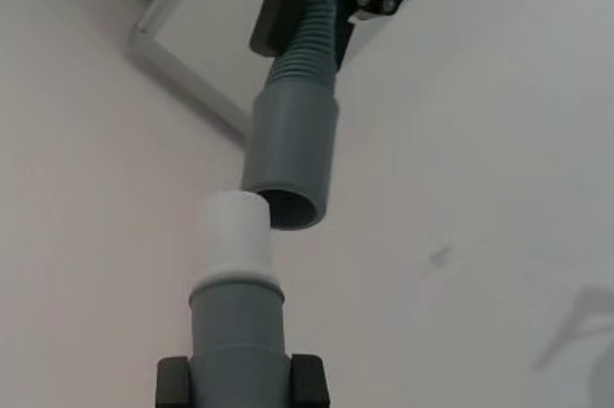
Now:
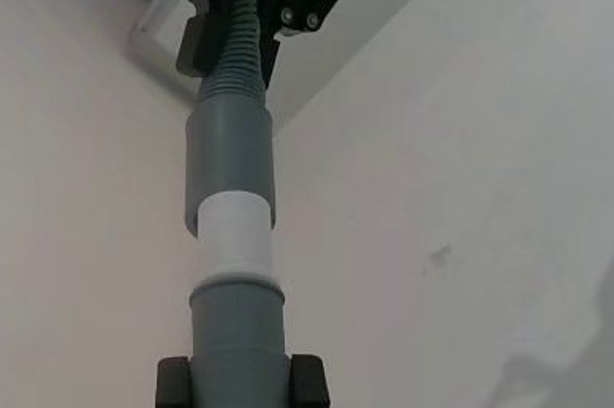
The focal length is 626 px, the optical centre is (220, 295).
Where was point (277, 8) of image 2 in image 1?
moved
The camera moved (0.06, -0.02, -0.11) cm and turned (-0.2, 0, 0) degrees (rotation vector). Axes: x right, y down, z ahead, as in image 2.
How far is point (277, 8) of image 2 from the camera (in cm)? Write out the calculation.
In image 1: it moved, so can't triangulate
Depth by eye ≈ 20.7 cm
